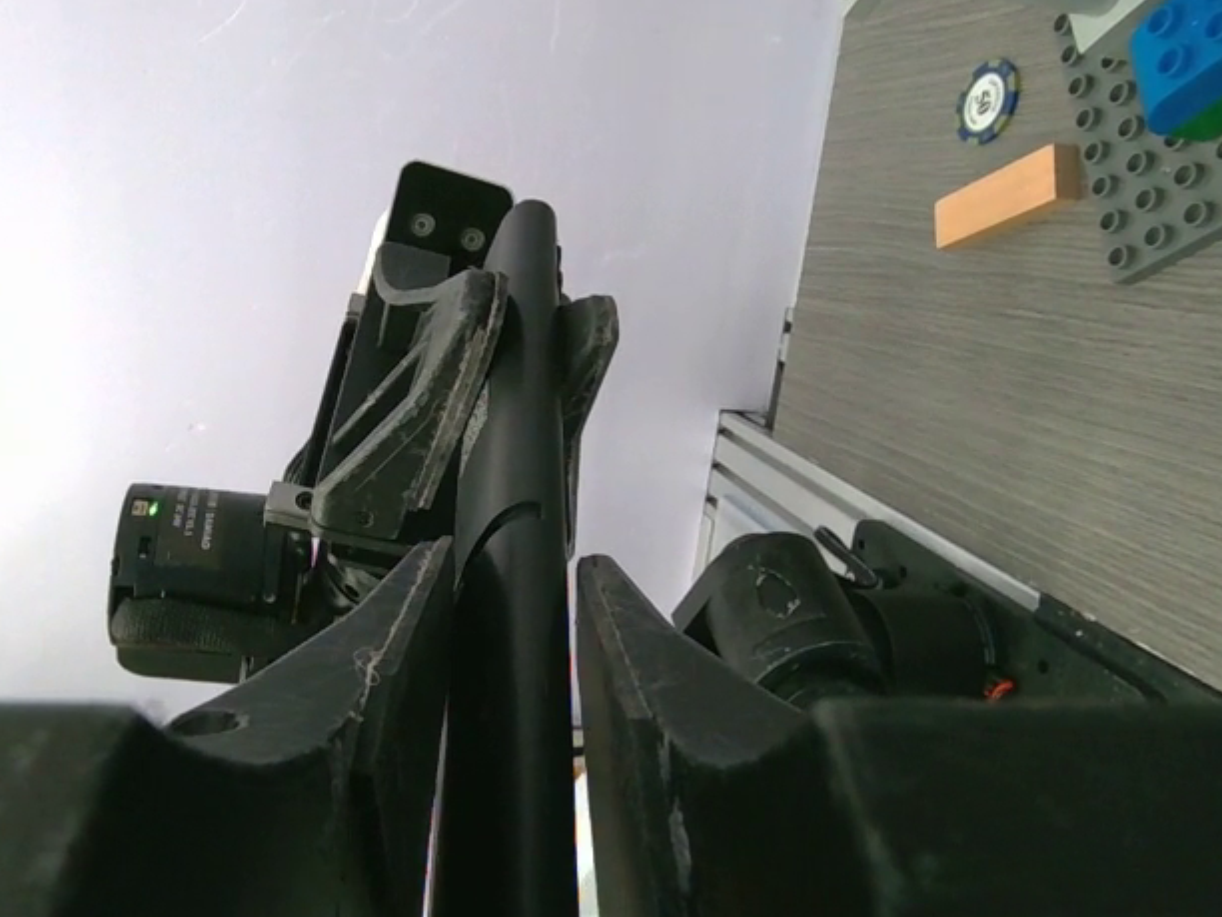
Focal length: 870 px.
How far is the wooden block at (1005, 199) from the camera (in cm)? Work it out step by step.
True size ≈ 7.1 cm
Edges: (938, 232), (1078, 165)
Size in pixels = sqrt((1078 - 938)^2 + (232 - 165)^2) = 155 px
Depth = focal length * true size / size in pixels = 870 * 7.1 / 155 = 39.9 cm
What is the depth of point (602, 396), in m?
0.675
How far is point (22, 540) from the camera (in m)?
0.611
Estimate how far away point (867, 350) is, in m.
0.517
